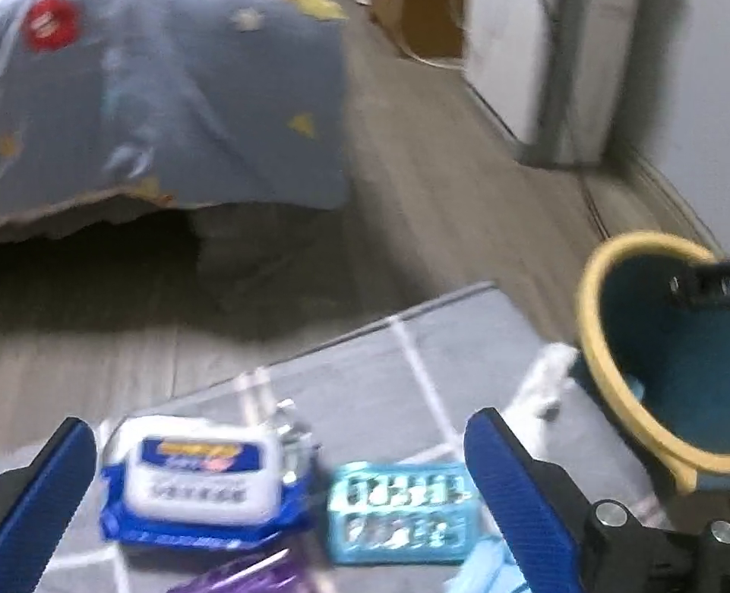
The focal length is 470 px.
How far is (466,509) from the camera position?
0.917ft

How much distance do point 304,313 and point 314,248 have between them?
14.0 centimetres

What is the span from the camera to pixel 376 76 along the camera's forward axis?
1.28 m

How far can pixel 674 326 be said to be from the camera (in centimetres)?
47.0

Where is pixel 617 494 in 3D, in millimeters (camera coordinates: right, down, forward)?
(189, 141, 283)

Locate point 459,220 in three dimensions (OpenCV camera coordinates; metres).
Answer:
(0.176, -0.137, 0.838)

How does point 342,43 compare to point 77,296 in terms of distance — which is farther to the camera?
point 77,296

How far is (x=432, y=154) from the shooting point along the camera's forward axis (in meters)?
0.98

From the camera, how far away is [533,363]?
36.0cm

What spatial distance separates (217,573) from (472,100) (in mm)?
1241

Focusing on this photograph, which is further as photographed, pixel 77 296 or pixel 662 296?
pixel 77 296

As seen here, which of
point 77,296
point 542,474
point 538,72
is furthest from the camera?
point 538,72

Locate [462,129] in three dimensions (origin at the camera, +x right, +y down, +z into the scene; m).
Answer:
(0.248, -0.398, 1.068)

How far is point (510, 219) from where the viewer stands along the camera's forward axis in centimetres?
84.7

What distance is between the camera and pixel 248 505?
25.8cm

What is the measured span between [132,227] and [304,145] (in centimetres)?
46.0

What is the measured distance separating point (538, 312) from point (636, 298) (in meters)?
0.24

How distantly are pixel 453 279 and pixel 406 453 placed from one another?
0.46m

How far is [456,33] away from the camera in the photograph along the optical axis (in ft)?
4.34

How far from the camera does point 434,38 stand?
133.5cm

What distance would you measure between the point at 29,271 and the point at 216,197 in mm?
493

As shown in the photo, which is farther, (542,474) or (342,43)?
(342,43)

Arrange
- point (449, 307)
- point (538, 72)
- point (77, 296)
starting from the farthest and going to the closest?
point (538, 72) → point (77, 296) → point (449, 307)
